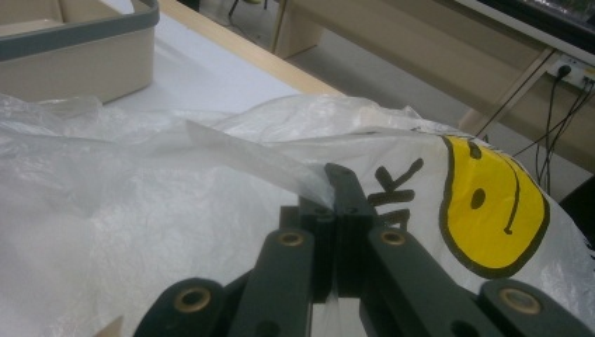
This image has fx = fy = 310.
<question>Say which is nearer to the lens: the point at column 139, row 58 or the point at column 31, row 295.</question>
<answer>point at column 31, row 295</answer>
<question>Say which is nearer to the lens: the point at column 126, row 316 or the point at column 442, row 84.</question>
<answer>point at column 126, row 316</answer>
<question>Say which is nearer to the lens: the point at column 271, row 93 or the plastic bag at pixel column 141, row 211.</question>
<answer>plastic bag at pixel column 141, row 211</answer>
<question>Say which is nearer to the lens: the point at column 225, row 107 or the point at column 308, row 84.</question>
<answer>point at column 225, row 107</answer>
